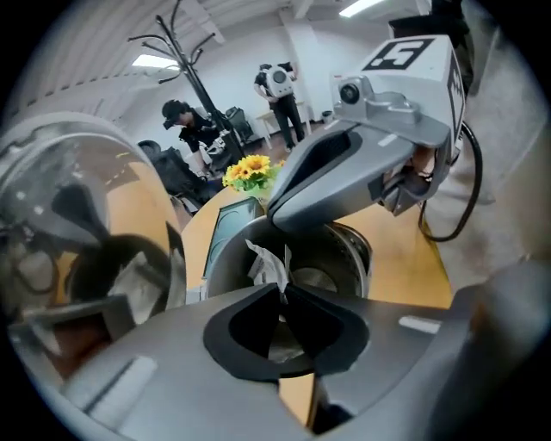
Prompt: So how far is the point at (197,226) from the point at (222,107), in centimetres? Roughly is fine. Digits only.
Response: 339

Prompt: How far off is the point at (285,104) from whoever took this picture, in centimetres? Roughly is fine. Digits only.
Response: 156

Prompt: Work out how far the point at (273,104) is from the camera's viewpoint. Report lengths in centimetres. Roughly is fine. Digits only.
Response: 158

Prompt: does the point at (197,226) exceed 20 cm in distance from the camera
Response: Yes.

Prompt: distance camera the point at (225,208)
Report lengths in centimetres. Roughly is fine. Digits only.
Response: 42

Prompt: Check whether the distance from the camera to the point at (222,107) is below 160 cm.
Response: No.

